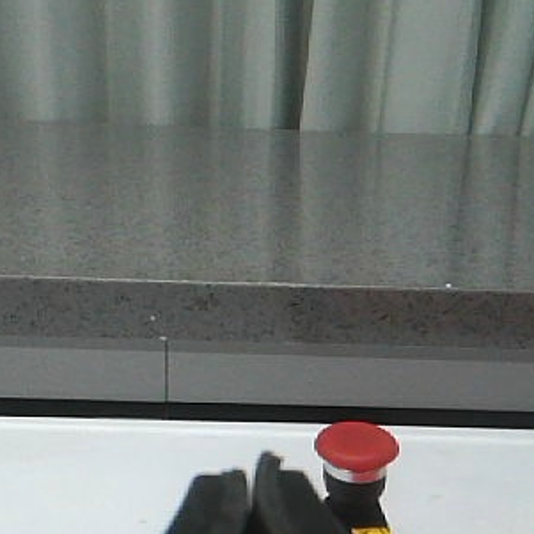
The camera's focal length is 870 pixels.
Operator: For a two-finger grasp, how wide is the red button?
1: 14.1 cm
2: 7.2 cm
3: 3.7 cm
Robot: 3
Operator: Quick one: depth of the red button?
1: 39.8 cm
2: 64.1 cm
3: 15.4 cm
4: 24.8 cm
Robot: 1
